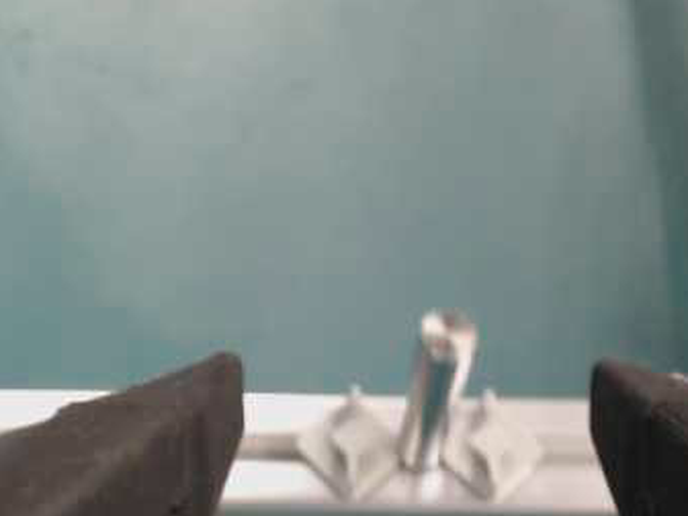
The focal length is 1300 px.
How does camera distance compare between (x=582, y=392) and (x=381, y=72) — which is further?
(x=381, y=72)

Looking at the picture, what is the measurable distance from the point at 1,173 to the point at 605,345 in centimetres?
18.5

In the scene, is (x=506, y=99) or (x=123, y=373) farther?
(x=506, y=99)

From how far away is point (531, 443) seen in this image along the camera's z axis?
1.028 ft

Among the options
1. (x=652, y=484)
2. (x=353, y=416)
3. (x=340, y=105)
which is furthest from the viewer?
(x=340, y=105)

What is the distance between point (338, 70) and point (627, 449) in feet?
0.97

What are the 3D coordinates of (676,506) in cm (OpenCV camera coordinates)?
(3.2, 2.4, 12.5)

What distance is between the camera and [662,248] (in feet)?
1.29

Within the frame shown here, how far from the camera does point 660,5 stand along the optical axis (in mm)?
454

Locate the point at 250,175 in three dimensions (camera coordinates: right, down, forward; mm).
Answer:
(-28, -25, 399)

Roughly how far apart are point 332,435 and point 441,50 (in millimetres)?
170

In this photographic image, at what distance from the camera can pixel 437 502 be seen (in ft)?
1.01

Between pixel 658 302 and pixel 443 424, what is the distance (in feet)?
0.37

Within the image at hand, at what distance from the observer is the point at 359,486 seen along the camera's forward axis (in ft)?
1.00

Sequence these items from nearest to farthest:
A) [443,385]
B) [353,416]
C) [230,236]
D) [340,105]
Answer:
[443,385], [353,416], [230,236], [340,105]

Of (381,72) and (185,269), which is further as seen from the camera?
(381,72)

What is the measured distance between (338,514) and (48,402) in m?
0.08

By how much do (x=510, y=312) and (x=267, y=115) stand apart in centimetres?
10.1

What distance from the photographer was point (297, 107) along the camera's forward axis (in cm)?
41.6

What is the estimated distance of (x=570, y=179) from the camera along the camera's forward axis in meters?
0.41

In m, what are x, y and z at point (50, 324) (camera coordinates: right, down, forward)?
(-0.081, 0.018, 0.362)

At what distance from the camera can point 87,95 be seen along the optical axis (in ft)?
1.35

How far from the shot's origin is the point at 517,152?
0.41 metres
